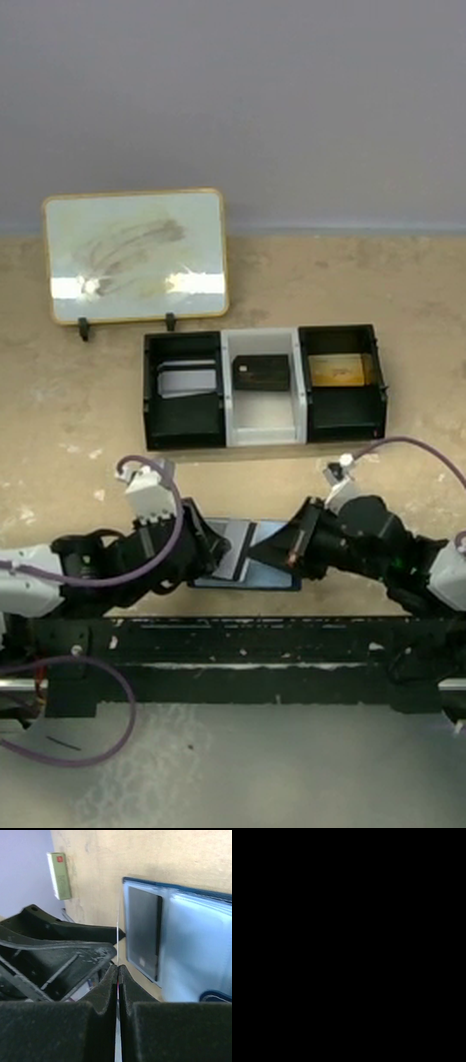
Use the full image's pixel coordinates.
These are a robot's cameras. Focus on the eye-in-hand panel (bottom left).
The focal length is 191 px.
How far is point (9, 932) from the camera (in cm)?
17.5
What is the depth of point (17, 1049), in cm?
3.0
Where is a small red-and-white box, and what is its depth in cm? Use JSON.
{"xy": [59, 876], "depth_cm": 47.1}
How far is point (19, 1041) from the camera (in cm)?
3.0
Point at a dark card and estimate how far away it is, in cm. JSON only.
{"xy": [143, 931], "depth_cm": 18.7}
